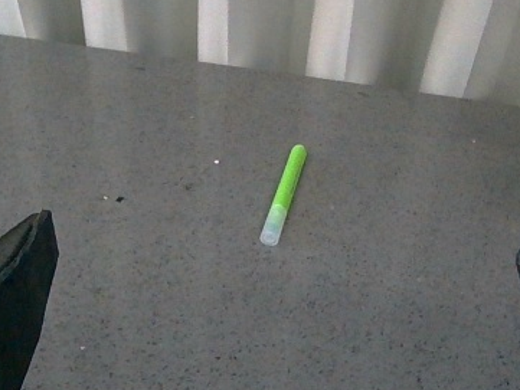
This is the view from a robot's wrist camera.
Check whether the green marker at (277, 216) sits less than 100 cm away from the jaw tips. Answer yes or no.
Yes.
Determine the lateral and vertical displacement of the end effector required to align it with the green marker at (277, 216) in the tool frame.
Right by 3.2 cm, then down by 25.2 cm.
